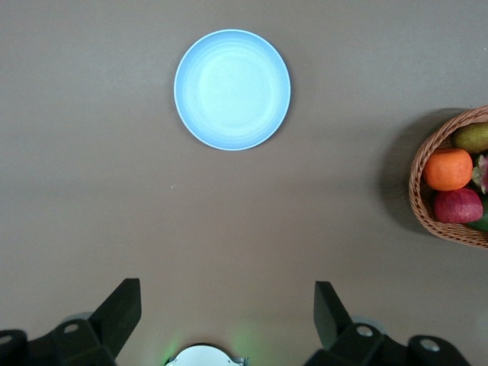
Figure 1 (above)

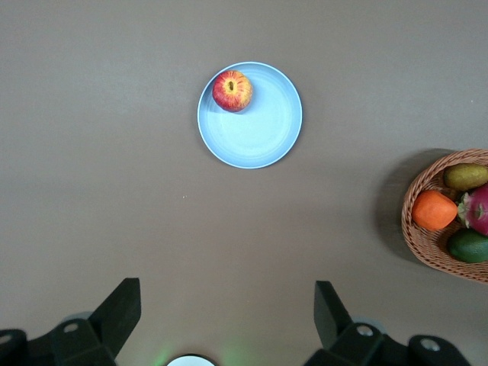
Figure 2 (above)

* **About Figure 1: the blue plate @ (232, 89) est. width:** 20.0 centimetres
